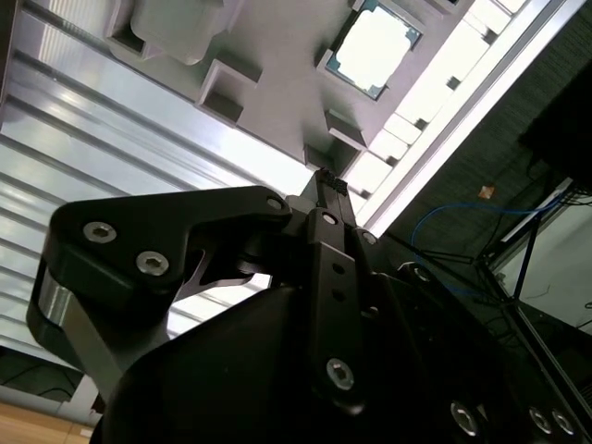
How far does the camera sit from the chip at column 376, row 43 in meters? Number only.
0.258
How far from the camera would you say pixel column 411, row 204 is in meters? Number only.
1.290
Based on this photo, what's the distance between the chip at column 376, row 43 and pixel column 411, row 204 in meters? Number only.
1.092
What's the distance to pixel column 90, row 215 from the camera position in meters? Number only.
0.079
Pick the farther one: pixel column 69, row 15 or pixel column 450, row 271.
pixel column 450, row 271
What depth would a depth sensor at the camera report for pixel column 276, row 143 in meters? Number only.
0.314
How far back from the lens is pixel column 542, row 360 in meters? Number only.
0.952
